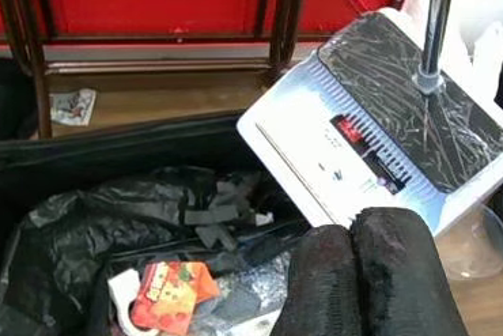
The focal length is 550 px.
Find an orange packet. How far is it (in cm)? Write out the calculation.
Location: (165, 286)
Edges: (162, 332), (189, 261)
Apparent span = sqrt((189 - 162)**2 + (332 - 261)**2) = 76 px
Actual span ~ 9.3 cm
Distance = focal length * actual span / apparent span = 550 * 9.3 / 76 = 67.3 cm
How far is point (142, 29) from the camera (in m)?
0.897
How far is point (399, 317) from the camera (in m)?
0.070
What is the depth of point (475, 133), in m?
0.579
